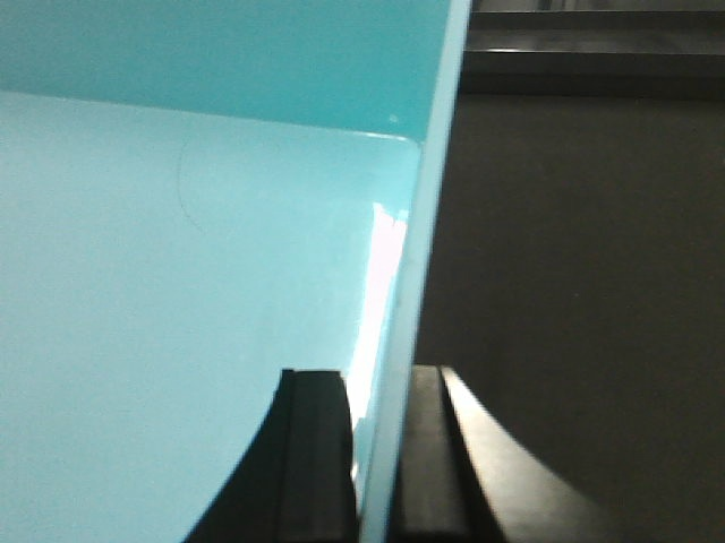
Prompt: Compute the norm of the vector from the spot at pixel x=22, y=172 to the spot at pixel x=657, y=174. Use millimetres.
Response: 713

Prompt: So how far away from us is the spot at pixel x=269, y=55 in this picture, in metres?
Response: 0.203

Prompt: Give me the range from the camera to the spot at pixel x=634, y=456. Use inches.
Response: 18.8

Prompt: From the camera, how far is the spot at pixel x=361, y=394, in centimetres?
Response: 17.5

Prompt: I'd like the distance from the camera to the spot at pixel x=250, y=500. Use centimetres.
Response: 7.4

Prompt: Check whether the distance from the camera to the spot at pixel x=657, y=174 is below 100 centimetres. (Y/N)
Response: Y

